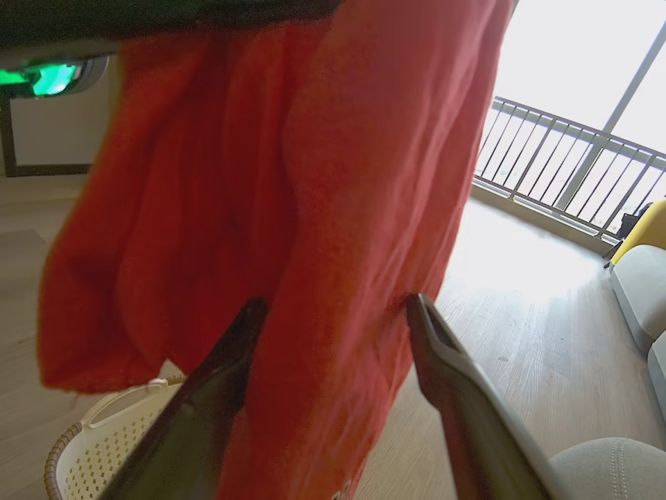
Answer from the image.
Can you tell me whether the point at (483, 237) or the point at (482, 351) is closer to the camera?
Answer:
point at (482, 351)
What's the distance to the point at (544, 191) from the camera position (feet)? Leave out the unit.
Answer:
10.8
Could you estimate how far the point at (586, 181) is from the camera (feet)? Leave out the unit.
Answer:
10.1
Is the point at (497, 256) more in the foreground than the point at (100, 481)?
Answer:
no
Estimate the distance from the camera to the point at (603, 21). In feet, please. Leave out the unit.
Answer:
9.1
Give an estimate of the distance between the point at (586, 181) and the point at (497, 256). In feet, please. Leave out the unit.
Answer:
6.1
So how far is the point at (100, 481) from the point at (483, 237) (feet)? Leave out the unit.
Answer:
7.5
